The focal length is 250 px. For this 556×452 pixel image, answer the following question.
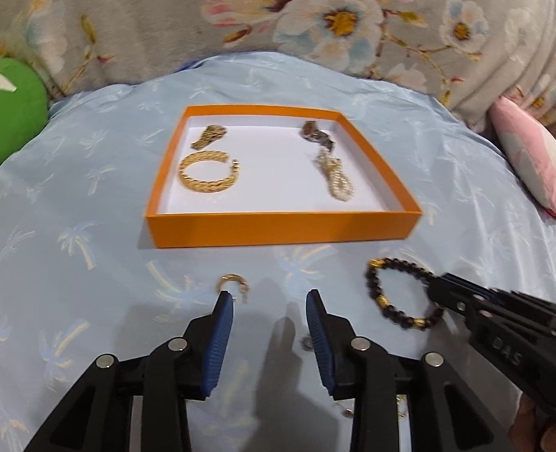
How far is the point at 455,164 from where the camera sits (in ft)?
1.072

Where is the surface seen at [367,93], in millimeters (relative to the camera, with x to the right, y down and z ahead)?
(167, -245, 399)

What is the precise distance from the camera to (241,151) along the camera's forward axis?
0.265 metres

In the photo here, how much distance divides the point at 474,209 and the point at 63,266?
434mm

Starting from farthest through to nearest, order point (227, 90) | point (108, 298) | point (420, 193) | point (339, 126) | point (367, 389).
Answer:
point (227, 90)
point (339, 126)
point (420, 193)
point (108, 298)
point (367, 389)

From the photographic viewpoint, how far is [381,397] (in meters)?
0.050

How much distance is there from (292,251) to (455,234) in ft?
0.600

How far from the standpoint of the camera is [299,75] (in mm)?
385

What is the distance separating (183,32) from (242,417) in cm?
53.1

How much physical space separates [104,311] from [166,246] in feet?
0.206

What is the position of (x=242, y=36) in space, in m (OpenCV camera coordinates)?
(-0.061, -0.354, 0.367)

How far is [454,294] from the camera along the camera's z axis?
0.135 m

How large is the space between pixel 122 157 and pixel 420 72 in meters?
0.628

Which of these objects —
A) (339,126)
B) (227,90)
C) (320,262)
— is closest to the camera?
(320,262)

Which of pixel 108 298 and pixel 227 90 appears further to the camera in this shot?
pixel 227 90

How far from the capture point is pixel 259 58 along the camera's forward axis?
394mm

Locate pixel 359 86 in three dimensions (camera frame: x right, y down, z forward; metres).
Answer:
(0.165, -0.280, 0.429)

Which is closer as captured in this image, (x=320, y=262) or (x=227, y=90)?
(x=320, y=262)

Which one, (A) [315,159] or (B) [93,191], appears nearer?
(B) [93,191]

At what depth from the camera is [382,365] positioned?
0.204 ft

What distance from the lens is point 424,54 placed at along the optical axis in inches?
15.80

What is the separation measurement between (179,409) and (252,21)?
0.511 meters

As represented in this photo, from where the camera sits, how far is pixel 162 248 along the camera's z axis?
163 millimetres
